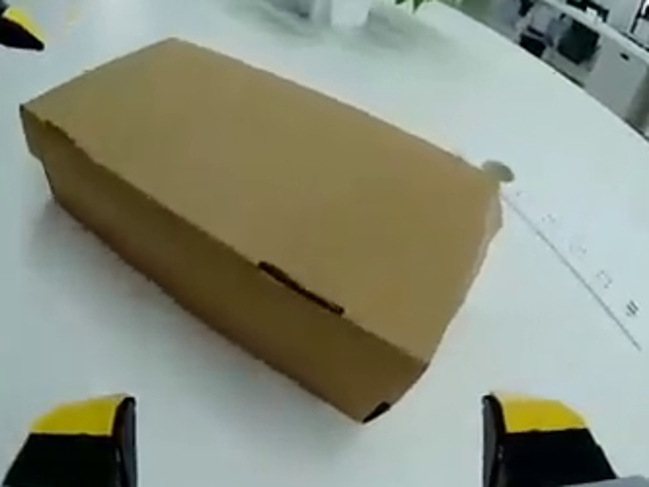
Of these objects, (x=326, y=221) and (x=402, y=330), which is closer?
(x=402, y=330)

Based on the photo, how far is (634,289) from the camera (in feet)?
1.120

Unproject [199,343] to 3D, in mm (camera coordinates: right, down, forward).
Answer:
(-74, 61, 235)

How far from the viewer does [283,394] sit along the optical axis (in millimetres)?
224

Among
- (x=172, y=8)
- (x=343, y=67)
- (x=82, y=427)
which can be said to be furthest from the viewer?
(x=172, y=8)

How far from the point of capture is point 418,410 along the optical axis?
0.757 ft

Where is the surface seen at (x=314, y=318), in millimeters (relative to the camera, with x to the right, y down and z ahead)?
(-4, 31, 170)

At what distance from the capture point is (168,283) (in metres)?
0.238

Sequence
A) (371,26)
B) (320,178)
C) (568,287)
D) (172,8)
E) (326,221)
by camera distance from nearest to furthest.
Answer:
(326,221)
(320,178)
(568,287)
(172,8)
(371,26)

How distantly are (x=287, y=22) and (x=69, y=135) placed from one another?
0.555 m

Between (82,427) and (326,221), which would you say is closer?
(82,427)

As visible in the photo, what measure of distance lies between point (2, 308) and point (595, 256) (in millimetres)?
520

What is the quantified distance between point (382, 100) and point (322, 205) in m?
0.339

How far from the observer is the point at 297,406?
22.1cm

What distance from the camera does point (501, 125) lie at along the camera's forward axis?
1.681 ft

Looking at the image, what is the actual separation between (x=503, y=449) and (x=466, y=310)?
0.221 meters

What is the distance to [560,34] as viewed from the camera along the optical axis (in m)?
3.418

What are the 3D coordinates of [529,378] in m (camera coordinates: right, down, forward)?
(0.146, 0.098, 0.256)

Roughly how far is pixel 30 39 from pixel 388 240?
301 mm

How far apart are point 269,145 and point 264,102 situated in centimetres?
5.0

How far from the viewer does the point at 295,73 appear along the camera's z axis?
19.73 inches

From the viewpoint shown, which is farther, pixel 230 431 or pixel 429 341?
pixel 230 431

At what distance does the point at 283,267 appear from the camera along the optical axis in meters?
0.169
